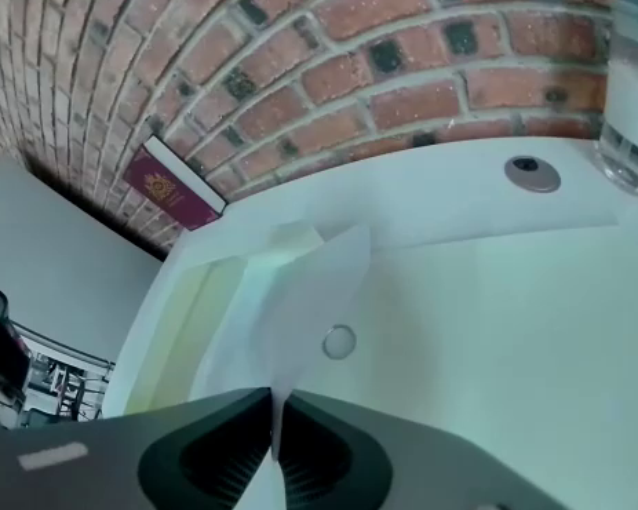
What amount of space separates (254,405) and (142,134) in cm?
49.8

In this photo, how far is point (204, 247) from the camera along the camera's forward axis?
0.395m

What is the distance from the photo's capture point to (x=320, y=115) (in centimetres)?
26.1

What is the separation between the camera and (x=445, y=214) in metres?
0.191

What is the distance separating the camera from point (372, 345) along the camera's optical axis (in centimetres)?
14.6

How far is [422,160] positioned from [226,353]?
0.326 metres

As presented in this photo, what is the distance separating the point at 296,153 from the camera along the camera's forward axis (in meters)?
0.318

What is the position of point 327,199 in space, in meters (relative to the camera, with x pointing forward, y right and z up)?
(0.283, 0.012, 0.075)

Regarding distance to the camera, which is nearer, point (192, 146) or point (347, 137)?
point (347, 137)

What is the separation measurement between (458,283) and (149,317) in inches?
21.34

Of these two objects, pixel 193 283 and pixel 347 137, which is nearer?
pixel 347 137

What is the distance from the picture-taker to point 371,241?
210mm

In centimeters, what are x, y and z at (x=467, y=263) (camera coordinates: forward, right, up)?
(15.1, 11.5, -0.4)

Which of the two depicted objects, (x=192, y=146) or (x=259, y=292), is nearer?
(x=259, y=292)

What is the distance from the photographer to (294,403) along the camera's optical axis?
78 millimetres

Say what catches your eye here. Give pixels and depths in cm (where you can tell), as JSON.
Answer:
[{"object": "paper", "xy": [305, 297]}, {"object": "folder", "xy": [194, 310], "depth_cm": 28.4}]

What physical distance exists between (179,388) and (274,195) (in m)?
0.343

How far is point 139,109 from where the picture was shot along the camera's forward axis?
252 mm
